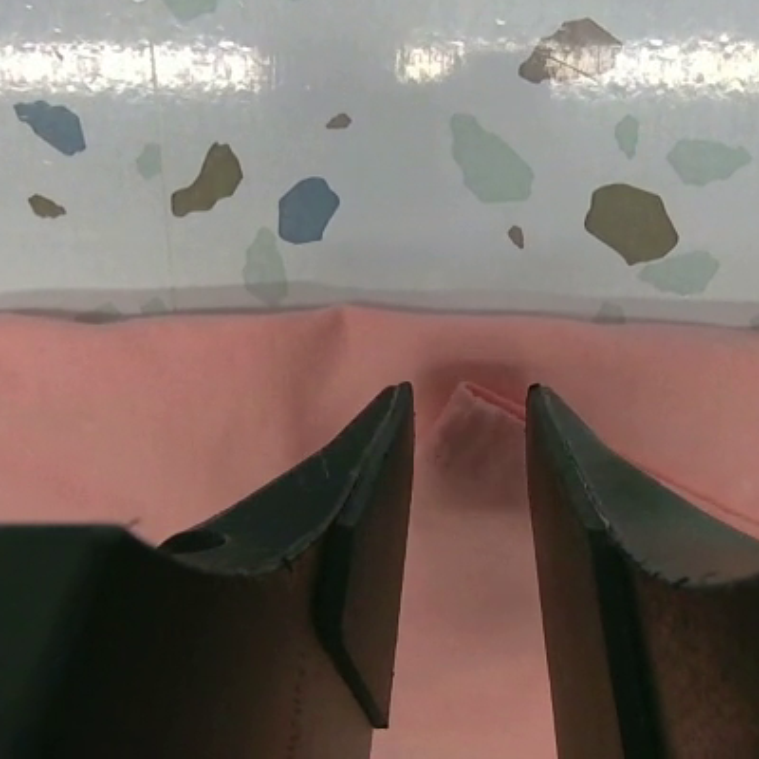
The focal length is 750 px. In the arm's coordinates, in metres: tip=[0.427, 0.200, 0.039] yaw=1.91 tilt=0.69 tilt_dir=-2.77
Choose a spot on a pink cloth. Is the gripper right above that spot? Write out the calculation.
Pink cloth: at (10, 418)
Where the gripper would land: (468, 391)
Error right in the image ~ -0.100 m
Error up in the image ~ -0.008 m
Image right, in the arm's axes = (cos(yaw), sin(yaw)) = (cos(1.91), sin(1.91)) = (-0.333, 0.943)
Image up, in the arm's axes = (-sin(yaw), cos(yaw)) = (-0.943, -0.333)
Move = error right * image right + error up * image up = -0.100 * (-0.333, 0.943) + (-0.008) * (-0.943, -0.333) = (0.041, -0.092) m
New position = tip + move = (0.427, 0.200) + (0.041, -0.092) = (0.468, 0.108) m
Length of the move = sqrt(0.041**2 + (-0.092)**2) = 0.101 m
Lined up (within 0.02 m)? 0.101 >= 0.02, so no
